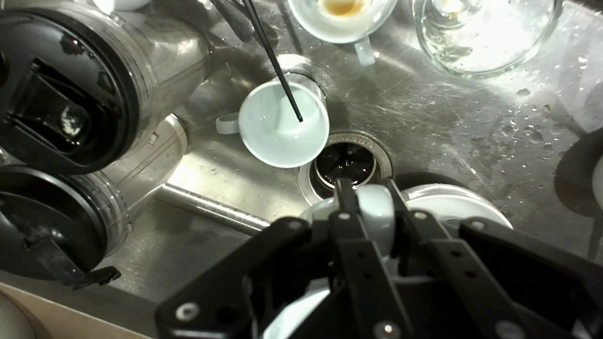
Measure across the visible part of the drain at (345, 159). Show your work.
Actual size ~ 10.8 cm
Edges: (298, 177), (381, 147)
Size in the image = sqrt((381 - 298)**2 + (177 - 147)**2) = 88 px
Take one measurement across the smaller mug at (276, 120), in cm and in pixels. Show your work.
Actual size ~ 8.7 cm
Edges: (253, 90), (309, 161)
Size in the image = sqrt((309 - 253)**2 + (161 - 90)**2) = 90 px
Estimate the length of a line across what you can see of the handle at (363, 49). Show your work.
Actual size ~ 2.3 cm
Edges: (361, 40), (369, 65)
Size in the image = sqrt((369 - 361)**2 + (65 - 40)**2) = 26 px
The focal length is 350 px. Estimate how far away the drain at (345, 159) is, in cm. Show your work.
Depth = focal length * actual size / size in the image = 350 * 10.8 / 88 = 43.0 cm
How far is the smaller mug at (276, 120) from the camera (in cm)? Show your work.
Depth = focal length * actual size / size in the image = 350 * 8.7 / 90 = 33.8 cm
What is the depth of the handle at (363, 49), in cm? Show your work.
Depth = focal length * actual size / size in the image = 350 * 2.3 / 26 = 31.0 cm
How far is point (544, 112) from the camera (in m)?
0.356
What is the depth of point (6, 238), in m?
0.251
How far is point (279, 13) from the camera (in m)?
0.349
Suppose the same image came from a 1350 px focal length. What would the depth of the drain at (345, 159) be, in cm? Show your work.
Depth = focal length * actual size / size in the image = 1350 * 10.8 / 88 = 165.7 cm
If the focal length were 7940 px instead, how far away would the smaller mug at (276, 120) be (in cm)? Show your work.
Depth = focal length * actual size / size in the image = 7940 * 8.7 / 90 = 767.5 cm
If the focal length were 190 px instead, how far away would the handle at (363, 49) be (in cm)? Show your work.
Depth = focal length * actual size / size in the image = 190 * 2.3 / 26 = 16.8 cm
